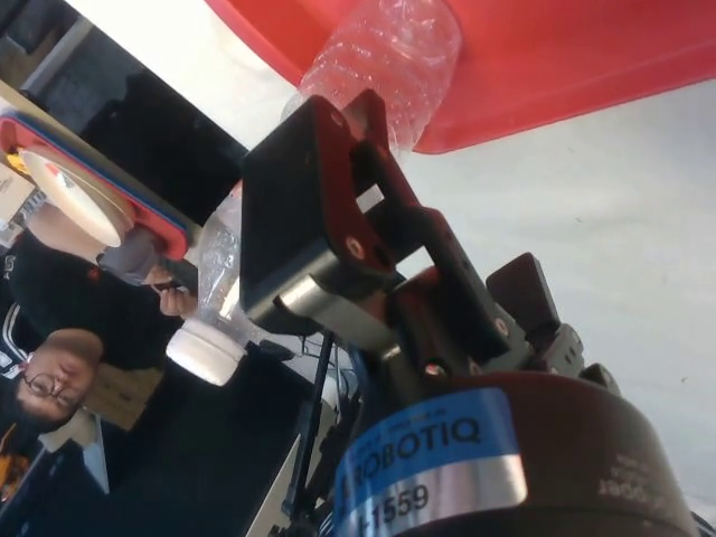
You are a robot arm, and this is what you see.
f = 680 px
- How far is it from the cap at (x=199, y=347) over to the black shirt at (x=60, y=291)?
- 1658mm
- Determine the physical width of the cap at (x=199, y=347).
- 31mm
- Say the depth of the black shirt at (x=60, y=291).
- 1796mm
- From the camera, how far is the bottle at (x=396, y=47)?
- 334mm
